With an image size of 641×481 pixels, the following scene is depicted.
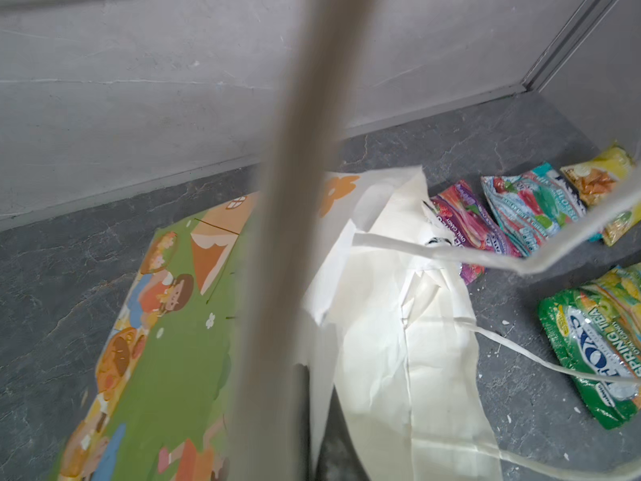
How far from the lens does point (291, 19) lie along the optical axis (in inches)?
12.14

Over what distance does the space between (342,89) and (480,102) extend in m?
0.332

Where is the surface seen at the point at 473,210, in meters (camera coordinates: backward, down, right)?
(-0.409, -0.043, 0.228)

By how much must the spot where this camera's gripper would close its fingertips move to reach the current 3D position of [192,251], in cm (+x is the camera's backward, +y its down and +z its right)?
(-11.5, -3.9, -9.8)

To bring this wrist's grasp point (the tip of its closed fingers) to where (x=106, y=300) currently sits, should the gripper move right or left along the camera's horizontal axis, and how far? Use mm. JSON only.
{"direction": "left", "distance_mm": 256}

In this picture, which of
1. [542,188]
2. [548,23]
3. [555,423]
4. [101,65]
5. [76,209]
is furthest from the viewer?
[548,23]

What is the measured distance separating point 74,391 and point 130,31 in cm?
35.3

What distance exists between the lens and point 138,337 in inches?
7.60

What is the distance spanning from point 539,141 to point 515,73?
6.78 inches

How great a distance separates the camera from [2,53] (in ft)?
0.760

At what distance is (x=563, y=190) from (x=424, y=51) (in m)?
0.295

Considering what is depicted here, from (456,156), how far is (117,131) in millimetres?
520

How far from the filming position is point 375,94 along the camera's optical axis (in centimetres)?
45.7

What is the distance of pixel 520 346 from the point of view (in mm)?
354

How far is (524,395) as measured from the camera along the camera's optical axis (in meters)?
0.331

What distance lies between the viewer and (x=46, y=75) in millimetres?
257

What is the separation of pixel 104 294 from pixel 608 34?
0.913 metres

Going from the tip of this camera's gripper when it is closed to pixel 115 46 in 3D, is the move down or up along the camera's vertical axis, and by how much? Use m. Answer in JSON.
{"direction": "up", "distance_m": 0.233}

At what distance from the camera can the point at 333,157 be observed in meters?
0.446

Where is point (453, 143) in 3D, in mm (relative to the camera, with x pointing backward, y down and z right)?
(-491, -165, 241)

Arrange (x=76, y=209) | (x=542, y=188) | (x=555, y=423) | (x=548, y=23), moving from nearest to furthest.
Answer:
1. (x=555, y=423)
2. (x=76, y=209)
3. (x=542, y=188)
4. (x=548, y=23)

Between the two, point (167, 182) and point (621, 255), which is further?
point (621, 255)

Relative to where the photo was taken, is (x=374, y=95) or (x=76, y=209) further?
(x=374, y=95)

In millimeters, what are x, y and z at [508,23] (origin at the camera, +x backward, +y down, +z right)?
(-452, -344, 319)

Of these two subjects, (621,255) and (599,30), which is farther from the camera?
(599,30)

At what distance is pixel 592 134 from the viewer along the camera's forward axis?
569 millimetres

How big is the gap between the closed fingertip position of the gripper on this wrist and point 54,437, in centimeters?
33.9
